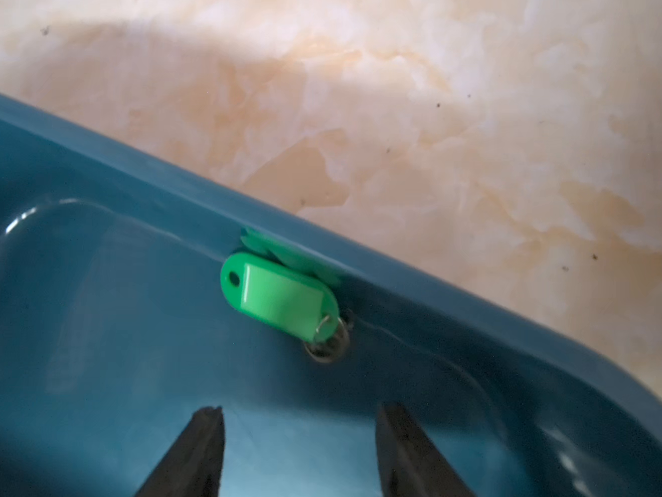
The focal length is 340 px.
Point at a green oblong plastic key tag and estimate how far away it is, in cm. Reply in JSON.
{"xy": [284, 298], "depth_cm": 11.2}
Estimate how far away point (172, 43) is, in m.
0.154
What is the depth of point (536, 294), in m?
0.124
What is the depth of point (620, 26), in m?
0.130
